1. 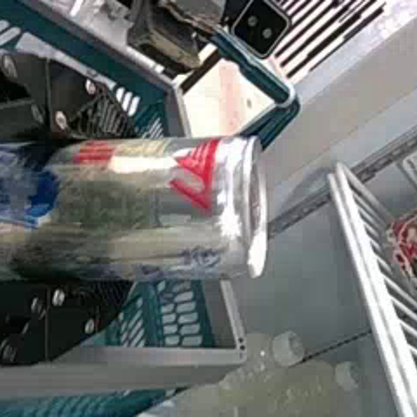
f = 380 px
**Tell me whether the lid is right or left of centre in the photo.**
right

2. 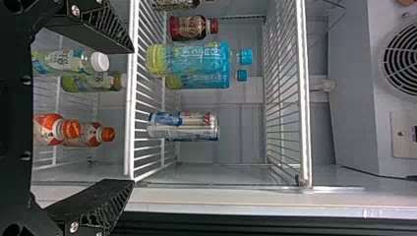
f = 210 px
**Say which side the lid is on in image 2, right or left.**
left

